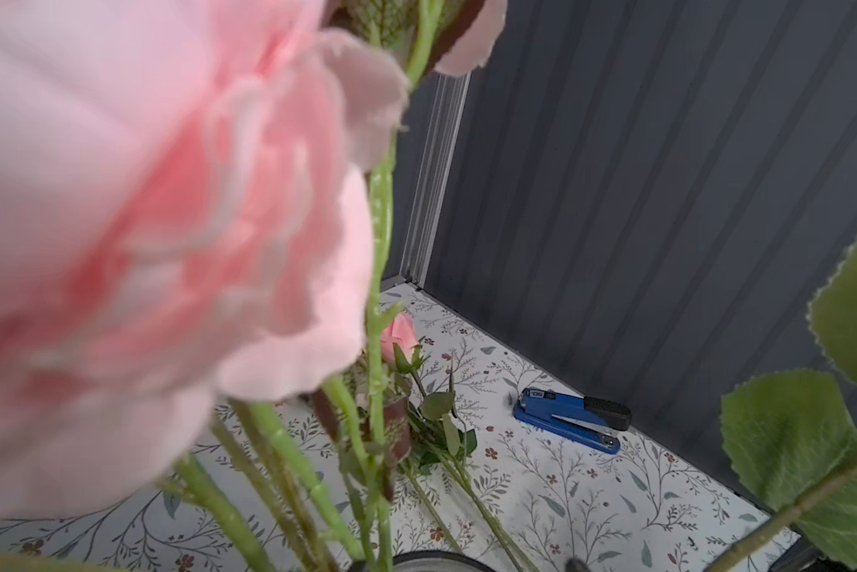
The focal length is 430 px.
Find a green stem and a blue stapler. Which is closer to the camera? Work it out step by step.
Green stem: at (841, 475), depth ~ 13.4 cm
Blue stapler: at (547, 409), depth ~ 57.8 cm
Depths: 13.4 < 57.8
Closer to the camera: green stem
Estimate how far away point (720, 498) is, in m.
0.573
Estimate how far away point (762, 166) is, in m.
0.511
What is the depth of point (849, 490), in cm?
13.8
